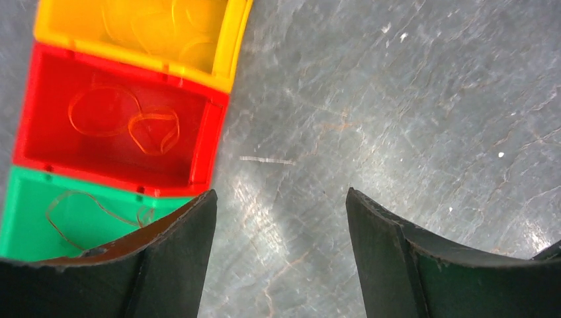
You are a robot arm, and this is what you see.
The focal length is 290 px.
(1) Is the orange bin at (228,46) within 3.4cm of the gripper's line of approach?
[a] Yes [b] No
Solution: b
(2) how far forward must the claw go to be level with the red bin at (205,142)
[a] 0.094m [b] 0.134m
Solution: b
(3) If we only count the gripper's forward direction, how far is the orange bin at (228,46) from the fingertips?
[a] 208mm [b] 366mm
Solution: a
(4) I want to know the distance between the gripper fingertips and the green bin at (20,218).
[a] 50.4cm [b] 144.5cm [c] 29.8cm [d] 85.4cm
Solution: c
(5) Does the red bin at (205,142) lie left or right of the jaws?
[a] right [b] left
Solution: b
